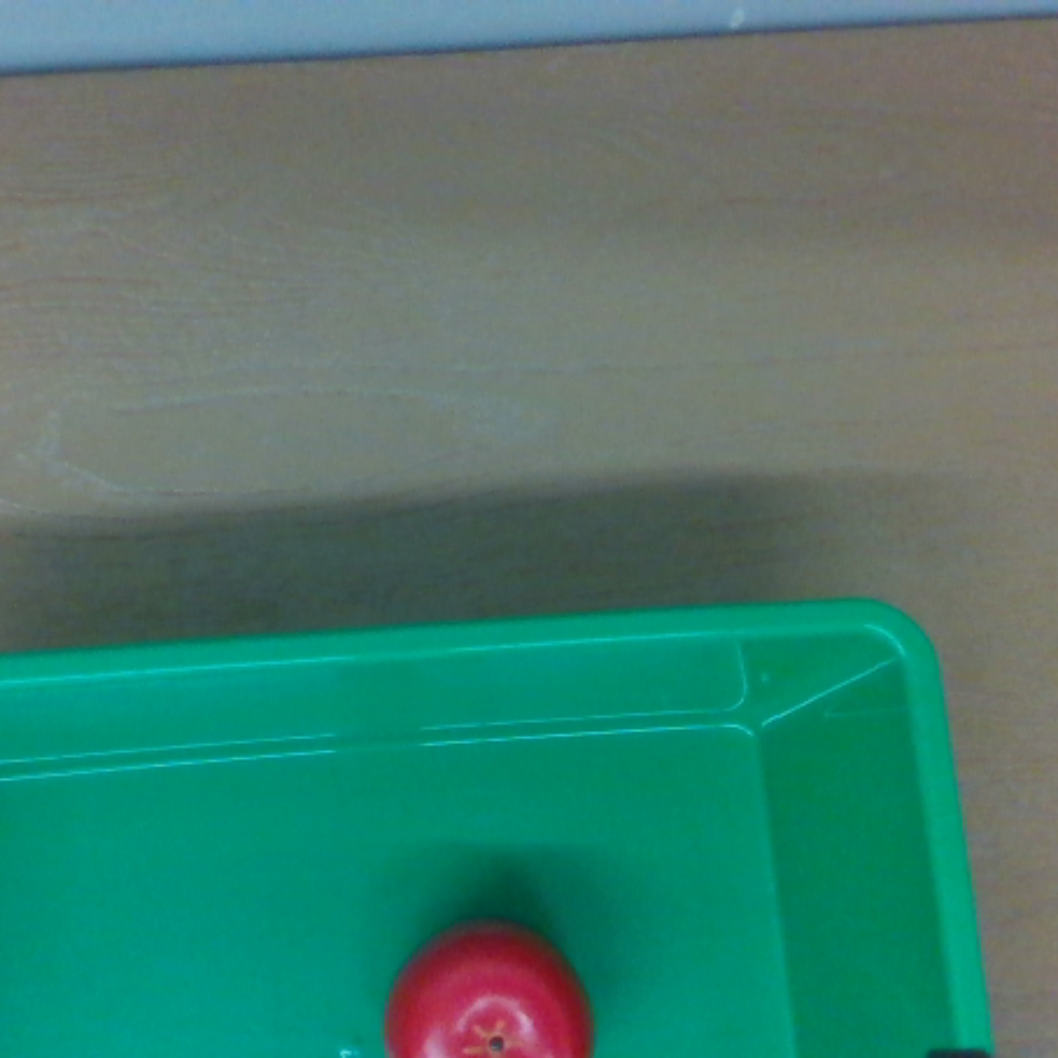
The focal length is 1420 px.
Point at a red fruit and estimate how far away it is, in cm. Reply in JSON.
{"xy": [490, 1012], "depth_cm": 49.5}
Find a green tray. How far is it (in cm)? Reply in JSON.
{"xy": [110, 879], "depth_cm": 56.6}
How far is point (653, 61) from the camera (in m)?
0.630
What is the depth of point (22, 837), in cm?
56.8
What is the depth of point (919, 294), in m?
0.615
